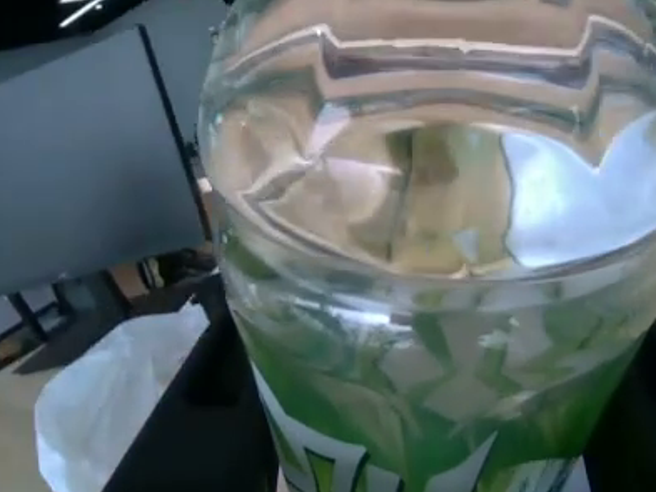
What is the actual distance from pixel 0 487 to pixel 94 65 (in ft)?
1.671

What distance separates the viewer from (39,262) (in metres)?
0.902

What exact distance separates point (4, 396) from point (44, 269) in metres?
0.194

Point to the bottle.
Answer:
[454,249]

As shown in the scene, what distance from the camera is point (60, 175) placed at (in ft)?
2.719

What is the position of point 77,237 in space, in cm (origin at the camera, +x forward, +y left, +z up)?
(84.4, 36.3, 1.1)

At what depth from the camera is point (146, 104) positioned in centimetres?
73.2

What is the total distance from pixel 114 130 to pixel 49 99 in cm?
11.5

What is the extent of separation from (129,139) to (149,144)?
0.112 ft

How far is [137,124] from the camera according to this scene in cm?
74.4

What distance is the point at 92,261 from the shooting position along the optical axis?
840 mm

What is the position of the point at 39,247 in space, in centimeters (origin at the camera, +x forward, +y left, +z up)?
(89.4, 44.1, -0.4)

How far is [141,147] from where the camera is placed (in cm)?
75.0

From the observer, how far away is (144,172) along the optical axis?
756 mm

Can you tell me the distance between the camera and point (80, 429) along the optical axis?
399 millimetres
